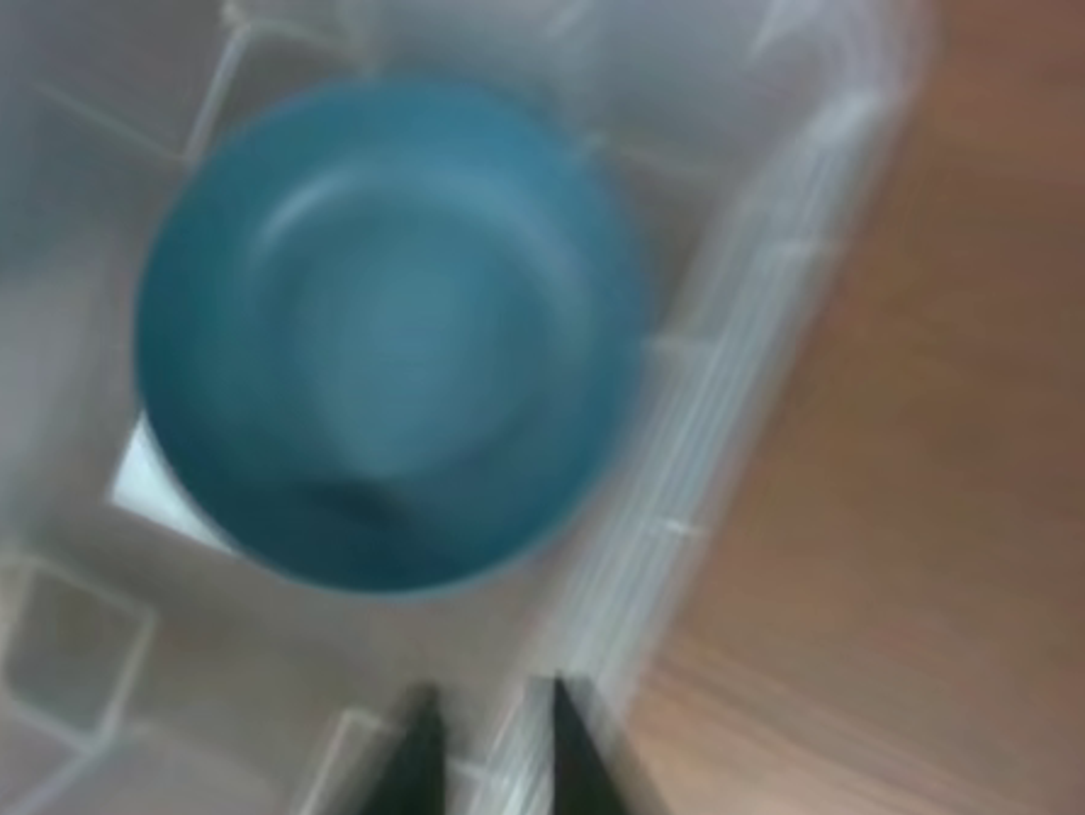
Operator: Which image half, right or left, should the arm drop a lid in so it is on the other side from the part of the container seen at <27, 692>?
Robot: Right.
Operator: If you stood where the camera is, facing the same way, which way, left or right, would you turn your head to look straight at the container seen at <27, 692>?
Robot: Left.
